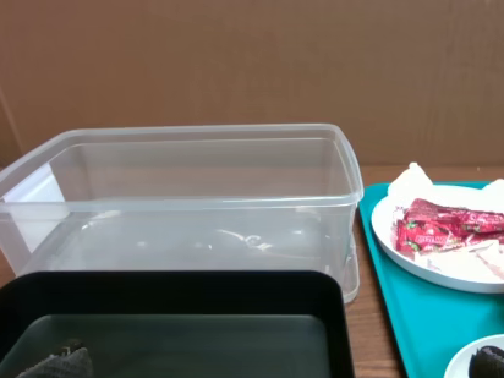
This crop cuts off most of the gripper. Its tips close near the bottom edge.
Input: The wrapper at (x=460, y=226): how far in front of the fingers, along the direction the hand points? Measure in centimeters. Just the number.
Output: 27.6
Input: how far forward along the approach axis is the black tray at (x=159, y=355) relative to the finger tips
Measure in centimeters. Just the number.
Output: 15.5
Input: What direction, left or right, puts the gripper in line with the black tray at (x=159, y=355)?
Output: left
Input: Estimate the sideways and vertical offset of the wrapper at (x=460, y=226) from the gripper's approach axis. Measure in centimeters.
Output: right 17.4 and down 10.3
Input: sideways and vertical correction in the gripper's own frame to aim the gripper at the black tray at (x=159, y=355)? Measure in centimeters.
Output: left 9.4 and down 15.2
